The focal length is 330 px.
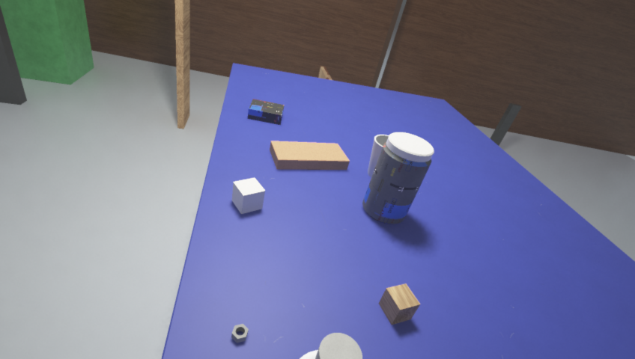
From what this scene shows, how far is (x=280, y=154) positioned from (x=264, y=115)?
0.641ft

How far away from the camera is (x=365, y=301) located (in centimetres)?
44.8

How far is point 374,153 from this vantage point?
2.264ft

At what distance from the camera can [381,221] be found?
58.9 cm

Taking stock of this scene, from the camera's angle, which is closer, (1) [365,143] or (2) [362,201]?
(2) [362,201]

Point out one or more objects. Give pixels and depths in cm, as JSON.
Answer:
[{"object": "block", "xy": [398, 304], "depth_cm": 41.4}, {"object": "box", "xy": [308, 155], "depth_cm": 69.2}, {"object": "cube", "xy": [248, 195], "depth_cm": 52.2}]

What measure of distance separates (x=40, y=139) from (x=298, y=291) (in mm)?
2178

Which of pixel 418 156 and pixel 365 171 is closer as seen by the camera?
pixel 418 156

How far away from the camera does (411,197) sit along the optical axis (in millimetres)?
567

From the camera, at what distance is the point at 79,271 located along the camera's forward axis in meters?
1.278

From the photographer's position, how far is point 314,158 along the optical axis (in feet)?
2.263

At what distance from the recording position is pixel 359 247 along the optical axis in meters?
0.530

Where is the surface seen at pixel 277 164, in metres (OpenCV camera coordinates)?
(-0.080, -0.031, 0.661)

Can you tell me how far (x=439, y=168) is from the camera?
831mm

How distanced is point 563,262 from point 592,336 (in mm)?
162

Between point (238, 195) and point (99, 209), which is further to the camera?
point (99, 209)

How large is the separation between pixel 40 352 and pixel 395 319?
119.4 centimetres

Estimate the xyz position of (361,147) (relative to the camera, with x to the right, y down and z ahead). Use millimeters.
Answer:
(111, -80, 833)
